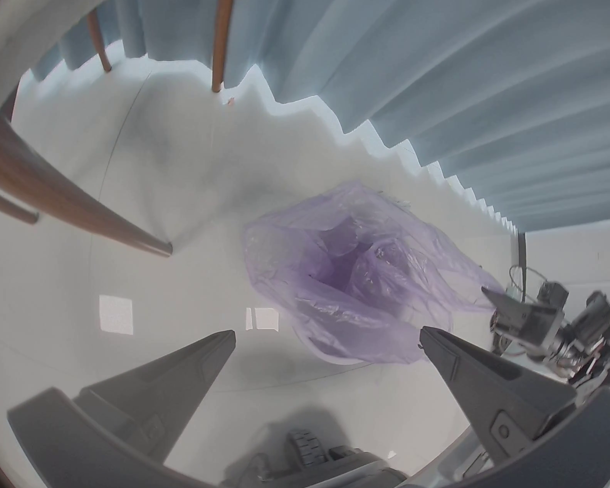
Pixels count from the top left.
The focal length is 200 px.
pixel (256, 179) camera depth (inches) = 18.3
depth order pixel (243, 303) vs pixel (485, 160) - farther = pixel (485, 160)
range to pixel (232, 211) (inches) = 17.3
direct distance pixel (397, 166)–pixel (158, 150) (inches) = 29.4
